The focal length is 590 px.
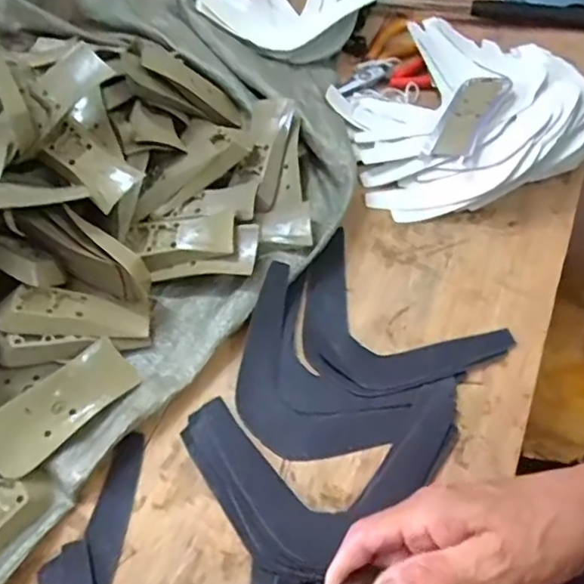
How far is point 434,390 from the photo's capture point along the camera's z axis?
41.1 cm

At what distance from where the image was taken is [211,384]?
0.425 meters

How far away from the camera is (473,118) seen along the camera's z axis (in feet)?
1.700

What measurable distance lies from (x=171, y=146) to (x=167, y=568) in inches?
12.58

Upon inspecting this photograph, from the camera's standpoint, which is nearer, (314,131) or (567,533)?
(567,533)

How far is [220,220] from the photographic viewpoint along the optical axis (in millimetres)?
458

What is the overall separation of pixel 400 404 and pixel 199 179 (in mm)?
248

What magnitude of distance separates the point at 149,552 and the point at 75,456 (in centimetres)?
8.1

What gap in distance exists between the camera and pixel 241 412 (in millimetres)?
416

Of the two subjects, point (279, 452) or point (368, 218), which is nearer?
point (279, 452)

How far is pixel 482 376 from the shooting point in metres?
0.420

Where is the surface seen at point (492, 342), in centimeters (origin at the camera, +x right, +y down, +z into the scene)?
(14.8, 3.7, 43.5)

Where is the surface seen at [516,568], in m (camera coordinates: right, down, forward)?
(0.098, 0.121, 0.258)

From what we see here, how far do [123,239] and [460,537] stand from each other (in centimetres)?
33.6

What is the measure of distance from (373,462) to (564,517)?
0.145m

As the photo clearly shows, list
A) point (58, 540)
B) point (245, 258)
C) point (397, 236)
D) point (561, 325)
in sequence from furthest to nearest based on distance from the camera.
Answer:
point (561, 325)
point (397, 236)
point (245, 258)
point (58, 540)

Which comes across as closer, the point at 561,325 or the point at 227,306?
the point at 227,306

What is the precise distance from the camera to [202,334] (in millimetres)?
438

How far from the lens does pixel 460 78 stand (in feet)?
1.838

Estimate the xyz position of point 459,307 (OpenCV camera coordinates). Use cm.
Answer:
(13.0, 1.2, 45.4)

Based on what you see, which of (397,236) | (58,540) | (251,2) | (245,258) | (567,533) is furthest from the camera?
(251,2)

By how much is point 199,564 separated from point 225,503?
0.039 meters

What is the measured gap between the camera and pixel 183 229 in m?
0.462
